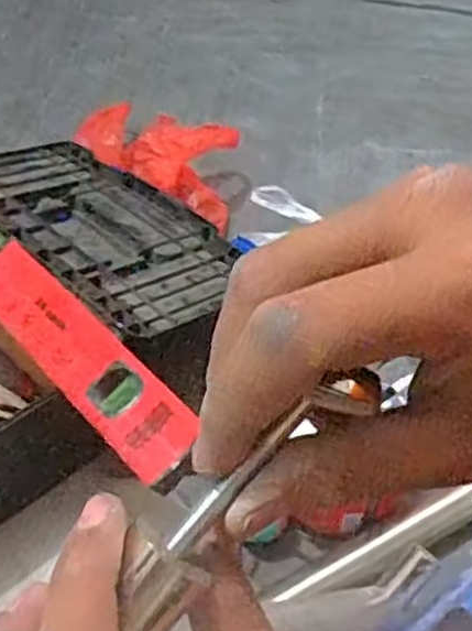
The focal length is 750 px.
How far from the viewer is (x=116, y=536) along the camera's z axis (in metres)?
0.18

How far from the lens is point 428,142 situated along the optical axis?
1194 millimetres

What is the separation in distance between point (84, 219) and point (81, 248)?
0.07 metres

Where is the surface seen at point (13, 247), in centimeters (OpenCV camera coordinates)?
(-20.4, -6.3, 68.4)

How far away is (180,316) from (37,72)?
2.579 ft

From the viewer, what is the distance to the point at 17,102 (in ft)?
4.12

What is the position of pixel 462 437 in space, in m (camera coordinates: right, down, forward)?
(0.056, 0.030, 0.190)

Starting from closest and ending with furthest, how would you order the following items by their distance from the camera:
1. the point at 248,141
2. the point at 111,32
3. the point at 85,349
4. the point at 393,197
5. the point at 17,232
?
the point at 393,197 → the point at 85,349 → the point at 17,232 → the point at 248,141 → the point at 111,32

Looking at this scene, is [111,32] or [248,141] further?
[111,32]

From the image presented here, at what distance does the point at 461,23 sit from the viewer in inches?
58.51

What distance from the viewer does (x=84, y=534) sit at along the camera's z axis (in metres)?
0.18

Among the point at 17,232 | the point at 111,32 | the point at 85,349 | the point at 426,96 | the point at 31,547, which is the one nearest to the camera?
the point at 85,349

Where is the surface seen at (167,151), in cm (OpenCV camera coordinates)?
(-8.4, -20.0, 92.2)

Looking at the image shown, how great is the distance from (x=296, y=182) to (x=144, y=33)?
505 mm

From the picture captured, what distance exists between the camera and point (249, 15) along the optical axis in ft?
4.87

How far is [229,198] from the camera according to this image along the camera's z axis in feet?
3.49

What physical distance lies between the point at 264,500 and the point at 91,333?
0.44 meters

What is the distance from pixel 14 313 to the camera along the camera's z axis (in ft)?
2.08

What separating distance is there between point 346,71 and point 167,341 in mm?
829

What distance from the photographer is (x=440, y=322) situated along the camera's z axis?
16.4 centimetres

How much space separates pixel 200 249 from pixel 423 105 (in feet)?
2.01

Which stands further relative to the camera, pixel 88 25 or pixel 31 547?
pixel 88 25

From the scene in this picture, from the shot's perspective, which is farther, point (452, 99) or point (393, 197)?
point (452, 99)
